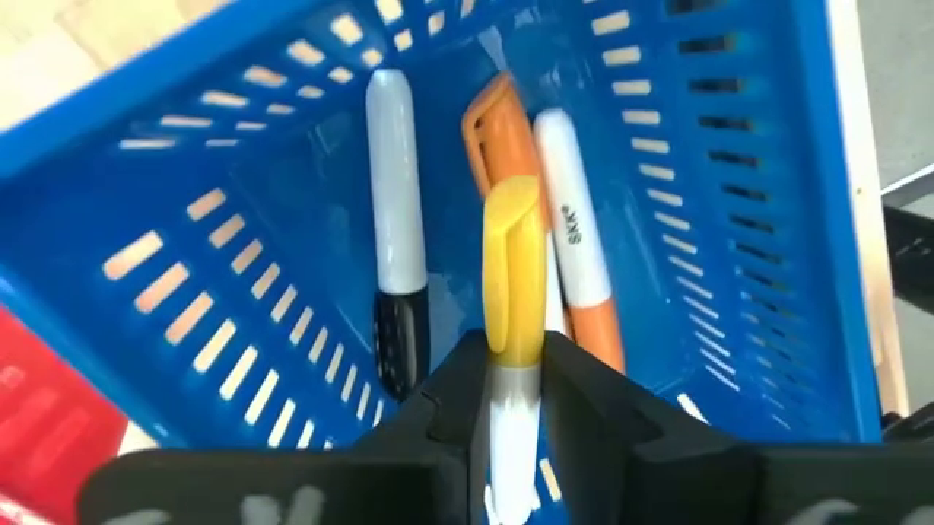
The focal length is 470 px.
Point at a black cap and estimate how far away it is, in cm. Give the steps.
Location: (400, 339)
Edge pixels: (373, 346), (427, 343)
Size in the image = √((427 - 373)² + (346 - 343)²) = 54 px
True size ≈ 1.5 cm
Distance from the camera = focal length × true size / size in the image = 470 × 1.5 / 54 = 13.1 cm
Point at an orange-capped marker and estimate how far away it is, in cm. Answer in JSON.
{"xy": [562, 250], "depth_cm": 12.1}
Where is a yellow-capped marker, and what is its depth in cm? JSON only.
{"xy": [510, 292], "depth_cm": 9.2}
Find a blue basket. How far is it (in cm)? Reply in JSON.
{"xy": [759, 219], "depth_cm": 9.0}
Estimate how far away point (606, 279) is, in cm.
12.7
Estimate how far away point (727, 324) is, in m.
0.122
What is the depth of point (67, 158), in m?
0.058
